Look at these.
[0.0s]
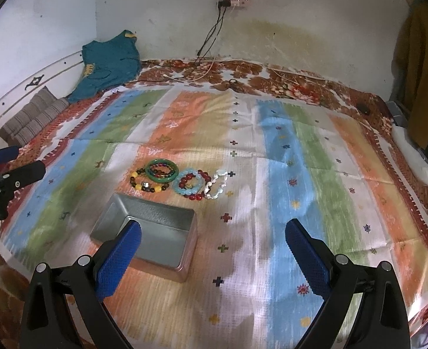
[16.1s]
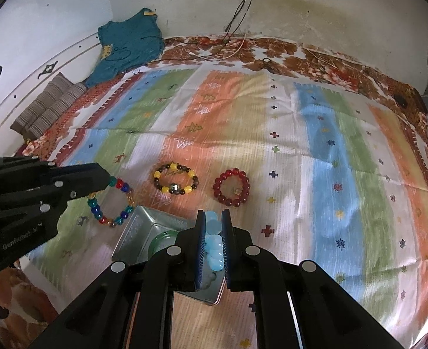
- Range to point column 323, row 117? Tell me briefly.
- Point column 323, row 117 sits 42.9 centimetres from the camera.
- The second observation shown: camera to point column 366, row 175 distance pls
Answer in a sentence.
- The z-distance from the camera to point column 366, row 175 is 31.0 centimetres.
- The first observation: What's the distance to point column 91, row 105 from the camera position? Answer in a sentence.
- Looking through the camera, point column 91, row 105 is about 63.9 centimetres away.
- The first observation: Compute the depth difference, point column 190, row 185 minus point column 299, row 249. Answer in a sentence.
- The depth gap between point column 299, row 249 and the farther point column 190, row 185 is 27.9 centimetres.
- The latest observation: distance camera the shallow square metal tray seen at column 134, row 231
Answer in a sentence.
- The shallow square metal tray seen at column 134, row 231 is at a depth of 22.9 centimetres.
